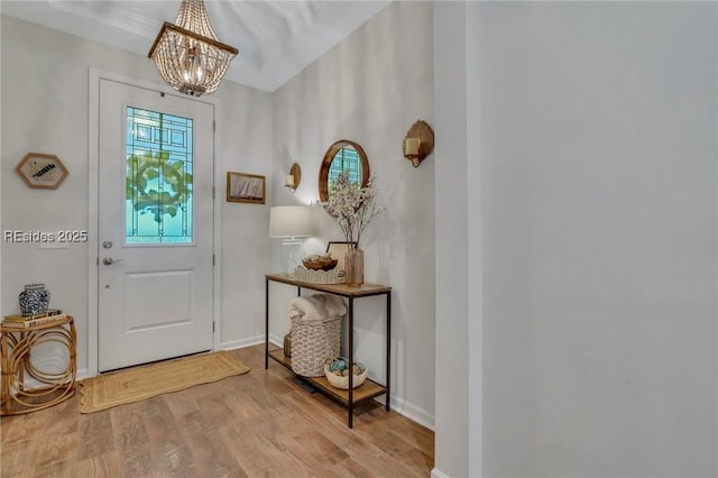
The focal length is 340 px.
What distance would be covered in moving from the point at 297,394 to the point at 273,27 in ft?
9.48

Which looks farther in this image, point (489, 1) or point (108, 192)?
point (108, 192)

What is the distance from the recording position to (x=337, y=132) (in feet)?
9.17

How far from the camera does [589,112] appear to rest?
1.19 m

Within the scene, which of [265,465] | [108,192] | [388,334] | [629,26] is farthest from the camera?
[108,192]

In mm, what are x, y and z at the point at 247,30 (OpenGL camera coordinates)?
(-930, 1733, -2859)

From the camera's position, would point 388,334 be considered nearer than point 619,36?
No

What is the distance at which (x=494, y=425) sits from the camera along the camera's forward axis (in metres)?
1.45

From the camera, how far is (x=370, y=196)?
2.37 m

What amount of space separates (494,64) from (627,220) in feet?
2.67

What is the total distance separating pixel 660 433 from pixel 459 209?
96 cm

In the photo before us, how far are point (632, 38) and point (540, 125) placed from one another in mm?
347

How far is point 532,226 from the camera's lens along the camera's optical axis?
1.33 m

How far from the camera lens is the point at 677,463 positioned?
1.02 m

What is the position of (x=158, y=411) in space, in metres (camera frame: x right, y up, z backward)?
(-1.30, -1.12, -2.23)

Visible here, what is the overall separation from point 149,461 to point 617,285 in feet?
7.26

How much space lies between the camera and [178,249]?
3172 mm

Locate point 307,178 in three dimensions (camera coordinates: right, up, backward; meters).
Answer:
(-0.47, 0.55, -3.15)

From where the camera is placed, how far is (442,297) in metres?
1.55

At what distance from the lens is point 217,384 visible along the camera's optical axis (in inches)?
104

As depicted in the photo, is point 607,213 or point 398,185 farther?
point 398,185

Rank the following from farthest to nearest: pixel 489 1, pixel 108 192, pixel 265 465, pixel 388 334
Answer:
pixel 108 192 > pixel 388 334 > pixel 265 465 > pixel 489 1

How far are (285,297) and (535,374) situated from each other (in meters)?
2.53
